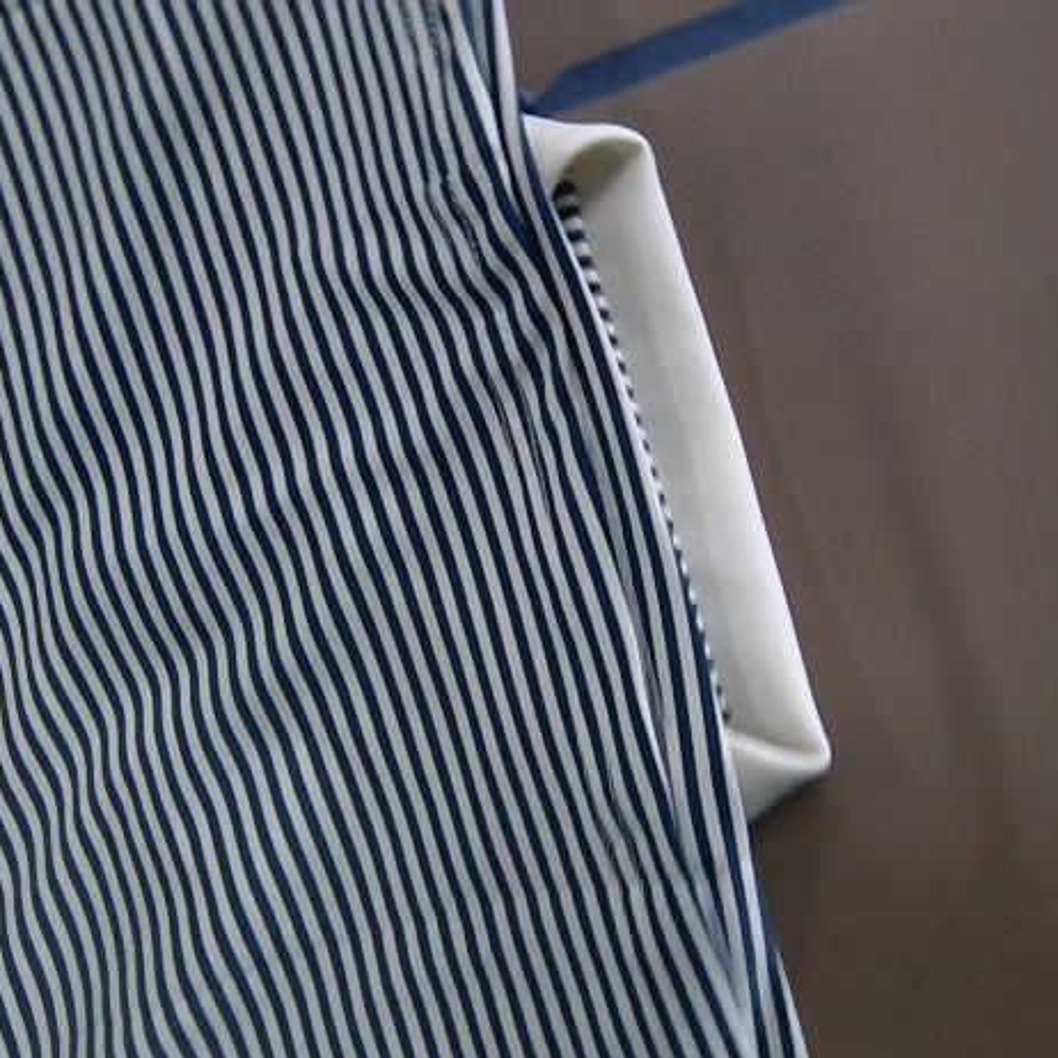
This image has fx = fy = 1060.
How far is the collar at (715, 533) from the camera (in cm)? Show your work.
Actual size ≈ 16.2 cm
Edge pixels: (584, 123), (797, 786)
Size in the image = √((797 − 584)² + (786 − 123)²) = 696 px
Depth = focal length × actual size ÷ size in the image = 1060 × 16.2 ÷ 696 = 24.7 cm
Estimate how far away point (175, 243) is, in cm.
26.7
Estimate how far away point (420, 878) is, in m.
0.260
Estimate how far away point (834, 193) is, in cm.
24.7
